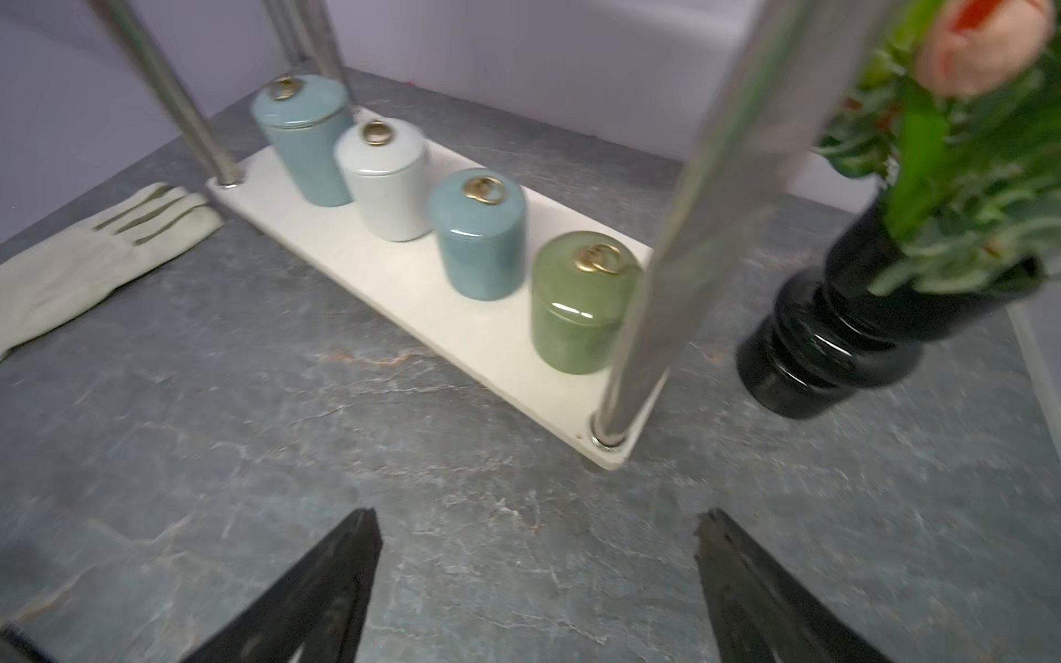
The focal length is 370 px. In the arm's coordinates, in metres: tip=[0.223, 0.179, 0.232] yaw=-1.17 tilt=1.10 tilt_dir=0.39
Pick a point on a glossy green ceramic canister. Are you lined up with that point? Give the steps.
Glossy green ceramic canister: at (587, 270)
Where the gripper would land, going straight down: (527, 586)
Error right in the picture: about 0.035 m
Error up in the picture: about 0.154 m
Picture right, in the arm's axes = (cos(yaw), sin(yaw)) = (cos(-1.17), sin(-1.17)) = (0.390, -0.921)
Picture up, in the arm's axes = (-sin(yaw), cos(yaw)) = (0.921, 0.390)
Move = error right * picture right + error up * picture up = 0.035 * (0.390, -0.921) + 0.154 * (0.921, 0.390) = (0.155, 0.028) m
Target = tip + move = (0.223, 0.179) + (0.155, 0.028) = (0.378, 0.207) m
Length of the move = sqrt(0.155^2 + 0.028^2) = 0.158 m
Lined up (within 0.02 m)? 0.158 >= 0.02, so no
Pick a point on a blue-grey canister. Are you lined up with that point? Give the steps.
Blue-grey canister: at (300, 109)
Where the gripper would land, going straight down: (527, 586)
Error right in the picture: about -0.205 m
Error up in the picture: about 0.309 m
Picture right, in the arm's axes = (cos(yaw), sin(yaw)) = (cos(-1.17), sin(-1.17)) = (0.390, -0.921)
Picture up, in the arm's axes = (-sin(yaw), cos(yaw)) = (0.921, 0.390)
Move = error right * picture right + error up * picture up = -0.205 * (0.390, -0.921) + 0.309 * (0.921, 0.390) = (0.205, 0.309) m
Target = tip + move = (0.223, 0.179) + (0.205, 0.309) = (0.428, 0.488) m
Length of the move = sqrt(0.205^2 + 0.309^2) = 0.371 m
Lined up (within 0.02 m)? 0.371 >= 0.02, so no
